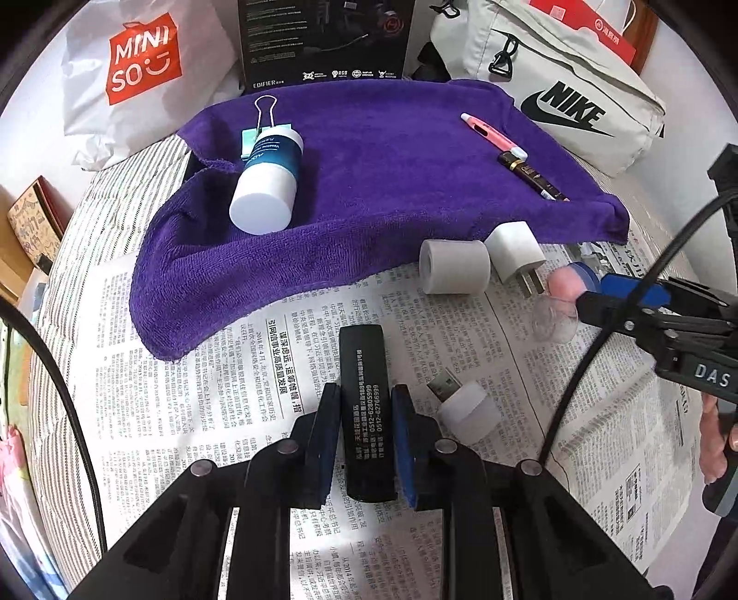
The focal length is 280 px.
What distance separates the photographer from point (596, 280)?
0.466 feet

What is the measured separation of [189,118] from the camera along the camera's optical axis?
0.22m

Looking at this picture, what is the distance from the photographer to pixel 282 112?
20.5 centimetres

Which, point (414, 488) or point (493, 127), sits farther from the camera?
point (493, 127)

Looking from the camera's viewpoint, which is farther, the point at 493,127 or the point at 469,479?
the point at 493,127

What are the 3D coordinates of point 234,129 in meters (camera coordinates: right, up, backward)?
(-0.118, 0.173, -0.195)

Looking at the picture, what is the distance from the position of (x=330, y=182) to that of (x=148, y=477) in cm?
21.1

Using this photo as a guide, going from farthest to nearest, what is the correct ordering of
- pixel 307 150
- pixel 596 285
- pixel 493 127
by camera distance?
pixel 493 127 → pixel 307 150 → pixel 596 285

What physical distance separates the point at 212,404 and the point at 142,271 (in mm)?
75

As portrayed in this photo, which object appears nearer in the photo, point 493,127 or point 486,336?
point 486,336

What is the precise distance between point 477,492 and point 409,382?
75 millimetres

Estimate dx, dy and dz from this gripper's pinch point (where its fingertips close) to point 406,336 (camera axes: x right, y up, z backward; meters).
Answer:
(0.021, 0.027, -0.010)

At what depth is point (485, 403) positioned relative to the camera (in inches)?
4.39

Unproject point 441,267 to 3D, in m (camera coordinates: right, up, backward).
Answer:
(0.036, 0.025, -0.130)

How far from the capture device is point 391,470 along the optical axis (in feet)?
0.34

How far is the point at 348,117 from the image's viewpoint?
221mm

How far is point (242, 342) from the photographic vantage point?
0.436 feet

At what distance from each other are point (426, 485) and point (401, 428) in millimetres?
29

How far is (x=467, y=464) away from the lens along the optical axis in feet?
0.22

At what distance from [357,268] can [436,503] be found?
11.0 cm

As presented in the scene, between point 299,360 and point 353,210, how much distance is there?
0.10 m

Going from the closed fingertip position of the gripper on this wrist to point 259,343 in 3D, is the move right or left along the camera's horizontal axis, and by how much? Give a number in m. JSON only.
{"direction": "left", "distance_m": 0.052}

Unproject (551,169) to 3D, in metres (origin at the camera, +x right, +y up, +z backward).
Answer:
(0.189, 0.152, -0.209)

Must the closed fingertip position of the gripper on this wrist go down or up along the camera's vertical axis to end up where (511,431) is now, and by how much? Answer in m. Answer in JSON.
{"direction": "down", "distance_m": 0.021}

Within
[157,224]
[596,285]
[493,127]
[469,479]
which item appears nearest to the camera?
[469,479]

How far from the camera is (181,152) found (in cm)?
20.6

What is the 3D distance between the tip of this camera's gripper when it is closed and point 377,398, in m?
0.02
